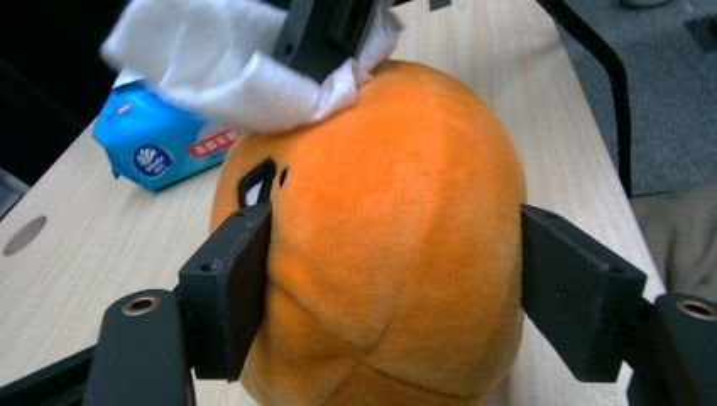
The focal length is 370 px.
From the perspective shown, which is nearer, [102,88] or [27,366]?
[27,366]

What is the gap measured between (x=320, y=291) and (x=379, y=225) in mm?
17

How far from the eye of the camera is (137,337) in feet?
0.17

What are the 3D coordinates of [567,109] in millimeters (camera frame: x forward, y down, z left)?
(210, -54, -120)

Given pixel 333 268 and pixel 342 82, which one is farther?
pixel 342 82

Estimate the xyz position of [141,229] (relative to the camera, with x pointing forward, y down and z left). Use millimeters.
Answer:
(299, 21, 178)

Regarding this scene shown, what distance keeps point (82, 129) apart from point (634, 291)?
1677 millimetres

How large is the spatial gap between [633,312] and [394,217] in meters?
0.04

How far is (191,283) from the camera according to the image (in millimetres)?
61

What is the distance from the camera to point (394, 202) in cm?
6.9

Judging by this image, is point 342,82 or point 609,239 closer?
point 342,82

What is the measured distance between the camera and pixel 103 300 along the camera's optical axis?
26.0 cm

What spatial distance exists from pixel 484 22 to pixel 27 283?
44.7cm

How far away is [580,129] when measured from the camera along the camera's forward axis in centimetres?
19.8

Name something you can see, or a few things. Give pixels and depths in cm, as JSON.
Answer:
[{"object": "orange plush toy", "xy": [381, 246], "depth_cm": 6.8}]

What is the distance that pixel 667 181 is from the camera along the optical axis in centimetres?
82.7

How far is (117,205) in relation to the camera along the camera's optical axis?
342mm

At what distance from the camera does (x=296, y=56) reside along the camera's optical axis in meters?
0.09
